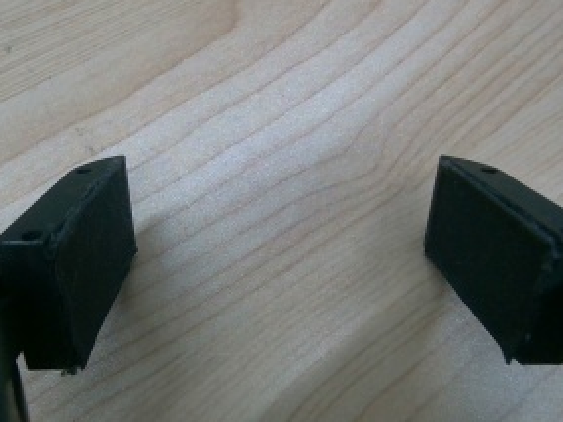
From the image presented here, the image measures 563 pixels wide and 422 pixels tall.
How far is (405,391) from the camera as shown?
0.304ft

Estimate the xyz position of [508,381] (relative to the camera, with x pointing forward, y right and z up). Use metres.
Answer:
(0.095, 0.049, -0.037)

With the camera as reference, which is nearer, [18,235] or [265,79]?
[18,235]

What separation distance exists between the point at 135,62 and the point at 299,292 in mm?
81

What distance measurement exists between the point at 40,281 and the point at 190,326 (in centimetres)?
3.9

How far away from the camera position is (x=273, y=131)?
11.5 cm

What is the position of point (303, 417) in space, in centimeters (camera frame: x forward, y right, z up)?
(8.9, 0.4, -4.2)

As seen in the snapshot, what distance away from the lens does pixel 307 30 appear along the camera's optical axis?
130 mm

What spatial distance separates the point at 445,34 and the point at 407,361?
98mm

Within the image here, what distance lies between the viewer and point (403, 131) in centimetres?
11.9

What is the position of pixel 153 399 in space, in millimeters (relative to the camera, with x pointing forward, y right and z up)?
(88, -27, -39)

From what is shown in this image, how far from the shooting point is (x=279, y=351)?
0.094 m

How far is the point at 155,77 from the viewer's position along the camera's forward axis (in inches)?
4.70

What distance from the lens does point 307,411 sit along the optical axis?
3.52 inches

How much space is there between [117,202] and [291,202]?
42 millimetres

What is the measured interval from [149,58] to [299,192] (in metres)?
0.060

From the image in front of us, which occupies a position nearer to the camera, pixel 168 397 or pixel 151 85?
pixel 168 397

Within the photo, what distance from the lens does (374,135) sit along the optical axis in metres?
0.117

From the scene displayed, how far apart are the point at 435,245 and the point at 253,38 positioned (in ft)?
0.261

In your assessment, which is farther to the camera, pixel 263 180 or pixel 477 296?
pixel 263 180

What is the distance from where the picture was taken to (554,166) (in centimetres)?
11.8

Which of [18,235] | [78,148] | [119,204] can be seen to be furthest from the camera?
[78,148]

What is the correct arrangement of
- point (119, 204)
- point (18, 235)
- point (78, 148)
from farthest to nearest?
point (78, 148) > point (119, 204) > point (18, 235)
